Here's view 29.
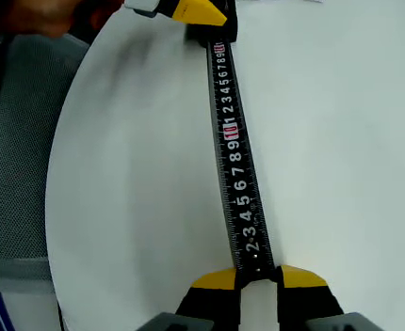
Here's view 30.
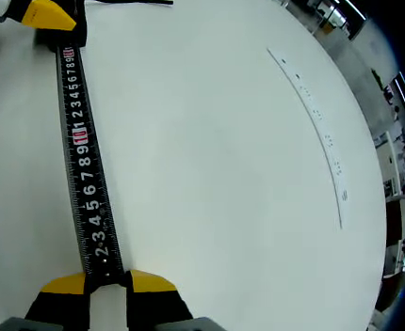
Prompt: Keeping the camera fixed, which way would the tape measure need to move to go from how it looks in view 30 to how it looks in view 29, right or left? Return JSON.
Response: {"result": "right"}

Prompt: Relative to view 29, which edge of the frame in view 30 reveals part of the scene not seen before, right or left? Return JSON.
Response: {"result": "right"}

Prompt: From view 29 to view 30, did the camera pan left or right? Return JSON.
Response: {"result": "right"}

